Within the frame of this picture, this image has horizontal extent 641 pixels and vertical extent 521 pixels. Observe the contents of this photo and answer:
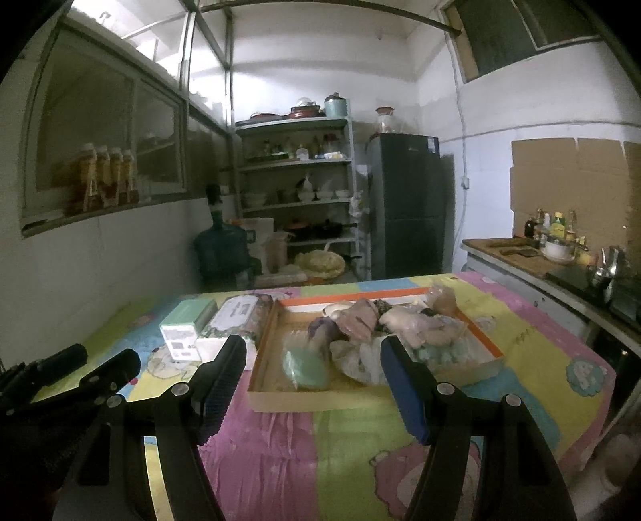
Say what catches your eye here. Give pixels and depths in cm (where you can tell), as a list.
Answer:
- mint-green pack [307, 367]: 25.8 cm
- counter [533, 261]
- shallow cardboard tray [281, 397]: 22.2 cm

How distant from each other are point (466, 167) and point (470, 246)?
1.062 m

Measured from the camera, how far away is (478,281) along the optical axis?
0.504 meters

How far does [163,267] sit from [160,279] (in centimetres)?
5.2

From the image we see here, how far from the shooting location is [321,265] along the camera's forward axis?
1392mm

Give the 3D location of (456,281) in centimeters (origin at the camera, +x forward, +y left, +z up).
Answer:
(51.8, -33.5, -2.0)

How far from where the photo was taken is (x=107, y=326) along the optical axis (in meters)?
0.421

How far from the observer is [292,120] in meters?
1.764

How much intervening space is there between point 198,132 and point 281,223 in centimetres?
113.4

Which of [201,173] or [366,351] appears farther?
[201,173]

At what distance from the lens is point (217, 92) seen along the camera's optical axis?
1.722 m

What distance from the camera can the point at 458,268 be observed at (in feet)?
6.640

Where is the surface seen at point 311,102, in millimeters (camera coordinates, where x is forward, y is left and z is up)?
(1757, 36, 1471)

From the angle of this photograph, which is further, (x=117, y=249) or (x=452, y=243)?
(x=452, y=243)

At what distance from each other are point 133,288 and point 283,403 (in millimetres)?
636

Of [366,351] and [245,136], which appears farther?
[245,136]

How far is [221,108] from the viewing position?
1890mm

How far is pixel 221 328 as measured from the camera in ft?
0.988
